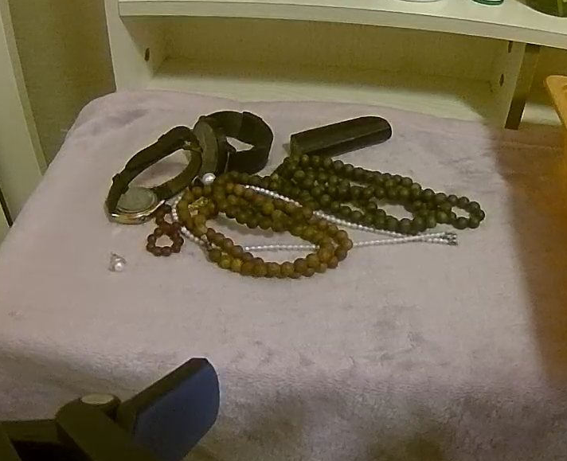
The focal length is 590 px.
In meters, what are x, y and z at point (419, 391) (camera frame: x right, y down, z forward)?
(0.067, 0.082, 0.291)

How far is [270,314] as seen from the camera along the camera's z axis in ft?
1.071

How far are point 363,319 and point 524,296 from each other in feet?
0.321

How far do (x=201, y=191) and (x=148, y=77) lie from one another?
7.47 inches

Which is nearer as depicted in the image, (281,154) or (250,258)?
(250,258)

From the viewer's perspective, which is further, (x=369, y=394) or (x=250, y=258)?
(x=250, y=258)

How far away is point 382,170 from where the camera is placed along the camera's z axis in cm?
41.8

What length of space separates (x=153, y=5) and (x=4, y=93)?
0.778 ft

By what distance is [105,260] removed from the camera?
14.13 inches

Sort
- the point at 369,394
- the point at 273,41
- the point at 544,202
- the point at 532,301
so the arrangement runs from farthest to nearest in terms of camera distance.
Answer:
the point at 273,41, the point at 544,202, the point at 532,301, the point at 369,394

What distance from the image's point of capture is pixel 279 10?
0.420m

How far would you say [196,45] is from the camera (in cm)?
54.7

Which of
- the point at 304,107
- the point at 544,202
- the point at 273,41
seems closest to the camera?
the point at 544,202

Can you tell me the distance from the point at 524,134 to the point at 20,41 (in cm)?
50.5

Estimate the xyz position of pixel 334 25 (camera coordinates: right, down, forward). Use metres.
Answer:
(0.042, -0.185, 0.516)

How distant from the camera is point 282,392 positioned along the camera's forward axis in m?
0.299

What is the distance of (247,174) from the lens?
15.57 inches

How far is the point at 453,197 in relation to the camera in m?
0.387

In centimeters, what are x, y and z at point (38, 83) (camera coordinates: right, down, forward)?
(-27.5, -15.7, 60.5)

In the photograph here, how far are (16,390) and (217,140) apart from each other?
20.6 cm

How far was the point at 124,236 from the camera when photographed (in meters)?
0.373

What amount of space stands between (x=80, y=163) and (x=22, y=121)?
217 millimetres

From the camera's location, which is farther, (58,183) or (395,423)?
(58,183)
